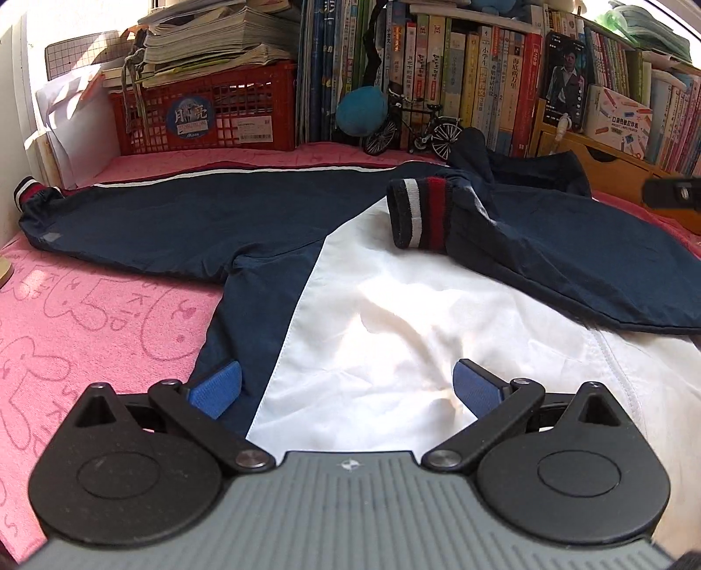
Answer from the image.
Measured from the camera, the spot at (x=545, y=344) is 166 millimeters away.
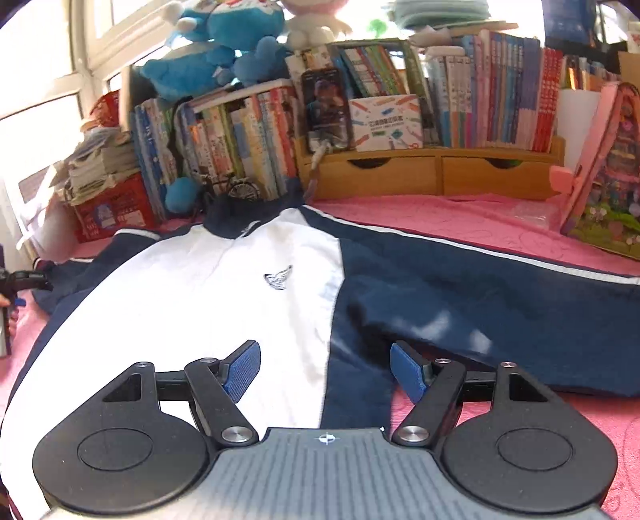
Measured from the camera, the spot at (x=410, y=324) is 215 millimeters away.
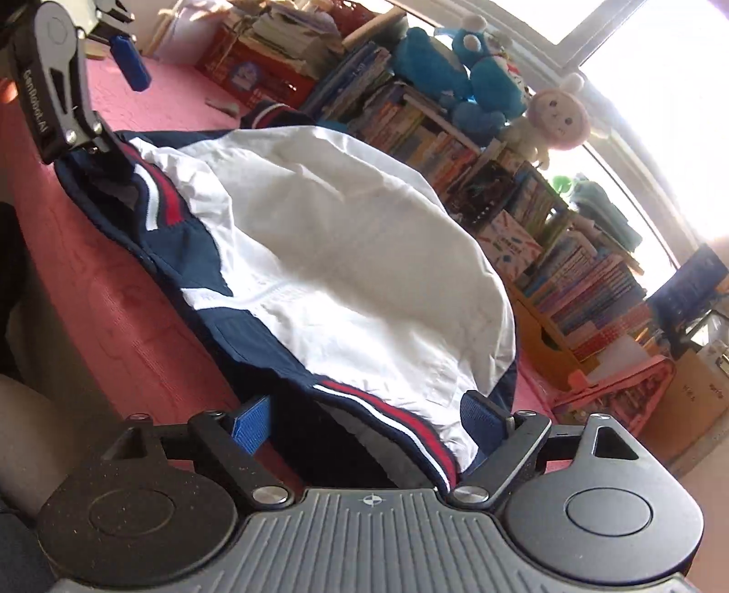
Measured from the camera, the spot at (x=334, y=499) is 56 millimeters away.
